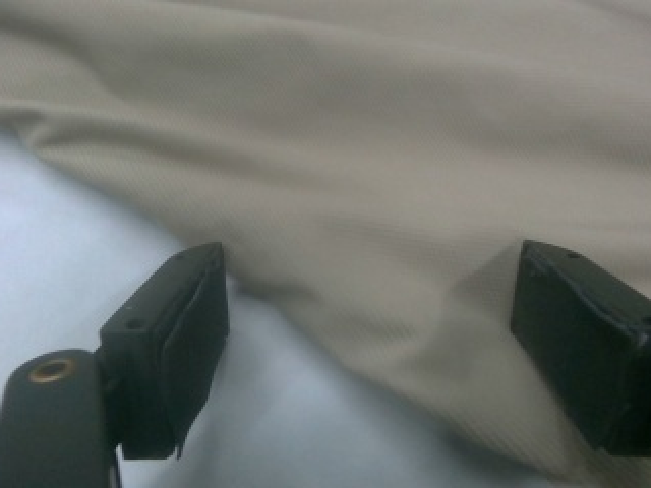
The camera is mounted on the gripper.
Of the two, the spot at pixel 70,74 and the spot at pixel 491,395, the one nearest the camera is the spot at pixel 491,395.
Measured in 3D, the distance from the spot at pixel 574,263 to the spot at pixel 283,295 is 7 cm.
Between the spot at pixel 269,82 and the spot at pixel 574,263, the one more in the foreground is the spot at pixel 574,263.
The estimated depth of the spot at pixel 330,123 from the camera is 14 cm.
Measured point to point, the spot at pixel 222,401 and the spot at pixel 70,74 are 12 cm apart.
